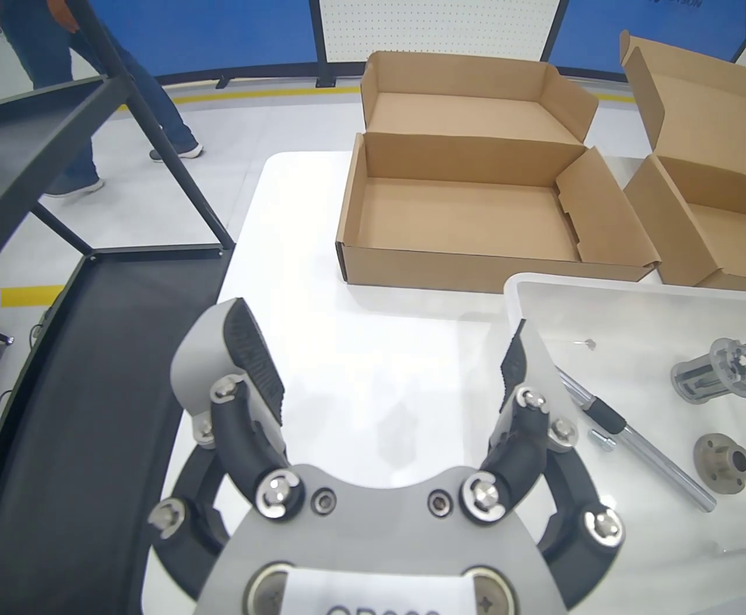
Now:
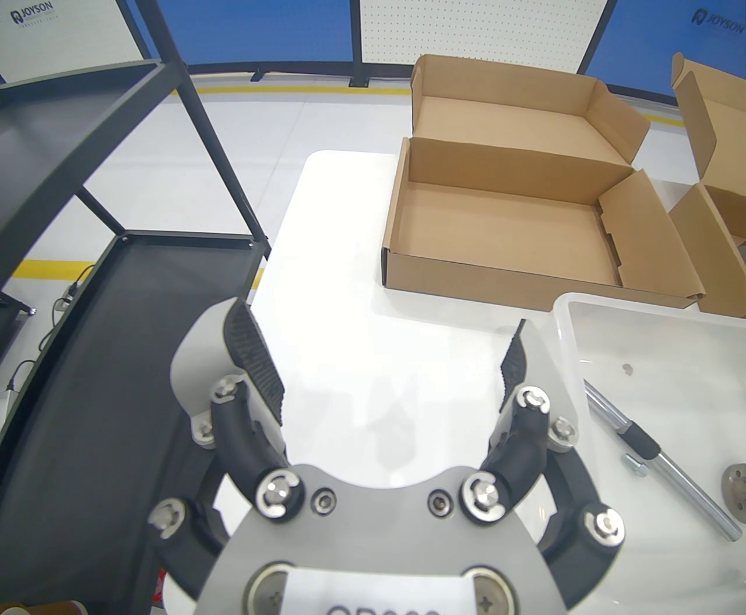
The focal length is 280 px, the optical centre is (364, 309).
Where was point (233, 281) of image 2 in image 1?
[205, 290]
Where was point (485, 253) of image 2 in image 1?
[446, 242]
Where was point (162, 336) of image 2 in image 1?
[137, 353]
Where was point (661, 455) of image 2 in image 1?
[627, 429]
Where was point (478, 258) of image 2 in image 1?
[439, 247]
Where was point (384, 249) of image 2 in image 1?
[338, 243]
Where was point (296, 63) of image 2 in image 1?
[261, 67]
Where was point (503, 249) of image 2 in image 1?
[464, 236]
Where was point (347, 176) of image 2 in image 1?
[307, 177]
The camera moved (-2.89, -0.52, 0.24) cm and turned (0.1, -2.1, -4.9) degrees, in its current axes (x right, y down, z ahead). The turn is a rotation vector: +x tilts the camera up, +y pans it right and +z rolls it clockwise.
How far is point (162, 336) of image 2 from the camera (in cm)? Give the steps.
Same point in image 1: (137, 353)
Lens distortion: too large to triangulate
Depth ~ 52.4 cm
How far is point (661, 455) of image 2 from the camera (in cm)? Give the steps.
Same point in image 1: (627, 429)
Lens distortion: too large to triangulate
Depth ~ 23.0 cm
